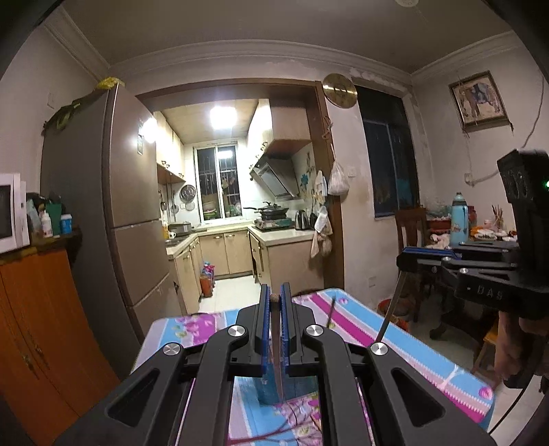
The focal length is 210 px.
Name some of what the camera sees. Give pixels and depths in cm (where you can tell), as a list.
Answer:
- wooden chair (410, 226): 176.7 cm
- brown chopstick (276, 345)
- blue utensil holder (271, 390): 32.0 cm
- floral table (411, 345): 41.1 cm

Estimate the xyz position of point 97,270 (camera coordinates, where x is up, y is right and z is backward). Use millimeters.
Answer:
(-164, -779, -684)

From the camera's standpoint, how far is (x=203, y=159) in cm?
344.0

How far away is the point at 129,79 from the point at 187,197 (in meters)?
2.36

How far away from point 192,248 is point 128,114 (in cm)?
193.3

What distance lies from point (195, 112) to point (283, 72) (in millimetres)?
1299

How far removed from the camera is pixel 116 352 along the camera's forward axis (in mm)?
721

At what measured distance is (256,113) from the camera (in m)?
2.26

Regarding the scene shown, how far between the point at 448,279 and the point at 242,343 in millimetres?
134

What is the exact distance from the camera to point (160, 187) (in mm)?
2875

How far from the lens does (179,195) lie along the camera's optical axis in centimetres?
329.5

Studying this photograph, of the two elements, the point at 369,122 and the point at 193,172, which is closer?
the point at 369,122

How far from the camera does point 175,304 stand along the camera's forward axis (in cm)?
123.6

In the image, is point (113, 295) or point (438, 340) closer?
point (113, 295)

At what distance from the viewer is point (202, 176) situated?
348.8 cm

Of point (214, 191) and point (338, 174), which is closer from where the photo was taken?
point (338, 174)

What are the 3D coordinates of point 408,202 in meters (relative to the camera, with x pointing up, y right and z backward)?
(0.332, 1.466, -1.937)

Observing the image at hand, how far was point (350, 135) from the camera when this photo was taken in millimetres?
1560
